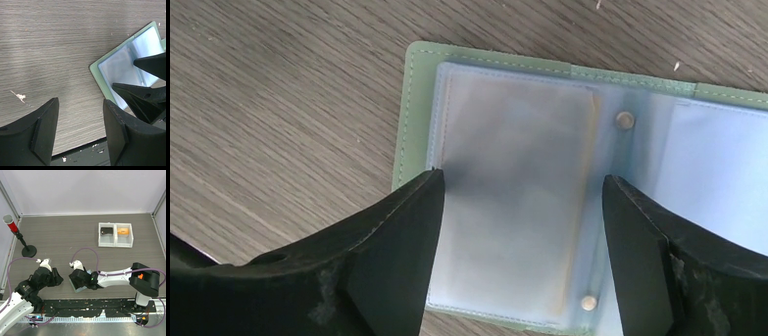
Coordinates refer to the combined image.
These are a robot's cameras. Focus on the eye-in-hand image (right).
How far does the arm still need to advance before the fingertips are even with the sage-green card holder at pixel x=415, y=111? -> 1.0 in or so.
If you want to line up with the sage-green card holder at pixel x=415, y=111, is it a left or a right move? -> Should be left.
